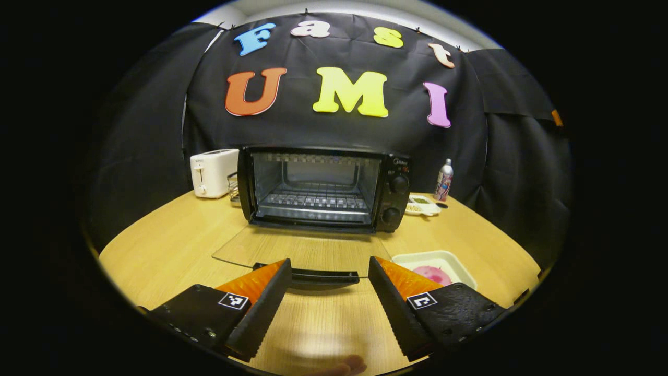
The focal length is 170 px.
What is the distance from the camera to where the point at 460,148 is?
28.85 inches

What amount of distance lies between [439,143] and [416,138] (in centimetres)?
15.8

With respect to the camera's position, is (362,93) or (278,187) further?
(362,93)

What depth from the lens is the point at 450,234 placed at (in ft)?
1.120

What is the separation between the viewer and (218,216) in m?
0.367

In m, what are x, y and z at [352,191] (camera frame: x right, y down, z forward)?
(0.056, 0.002, 0.473)

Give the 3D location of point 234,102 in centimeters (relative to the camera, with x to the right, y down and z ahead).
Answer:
(-47.8, -48.8, 59.2)

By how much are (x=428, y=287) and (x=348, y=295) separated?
0.156m

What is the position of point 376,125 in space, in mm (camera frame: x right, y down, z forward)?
(199, -343, 694)

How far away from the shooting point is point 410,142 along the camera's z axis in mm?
722

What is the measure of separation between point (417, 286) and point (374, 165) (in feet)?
0.928

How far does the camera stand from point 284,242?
0.310 metres

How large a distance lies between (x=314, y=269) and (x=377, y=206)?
183 mm

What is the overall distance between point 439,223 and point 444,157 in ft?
1.859

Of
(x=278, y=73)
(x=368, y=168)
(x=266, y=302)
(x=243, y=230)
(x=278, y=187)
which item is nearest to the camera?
(x=266, y=302)

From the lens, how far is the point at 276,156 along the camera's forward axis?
0.963 feet

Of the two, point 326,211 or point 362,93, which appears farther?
point 362,93

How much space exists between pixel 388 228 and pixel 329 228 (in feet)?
0.430

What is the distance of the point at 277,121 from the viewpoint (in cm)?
66.0

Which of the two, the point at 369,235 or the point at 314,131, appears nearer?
the point at 369,235

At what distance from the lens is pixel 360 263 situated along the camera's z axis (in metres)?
0.265

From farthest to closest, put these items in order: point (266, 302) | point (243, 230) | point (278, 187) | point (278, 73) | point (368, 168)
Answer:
point (278, 73)
point (278, 187)
point (368, 168)
point (243, 230)
point (266, 302)

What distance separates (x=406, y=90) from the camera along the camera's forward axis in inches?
24.94
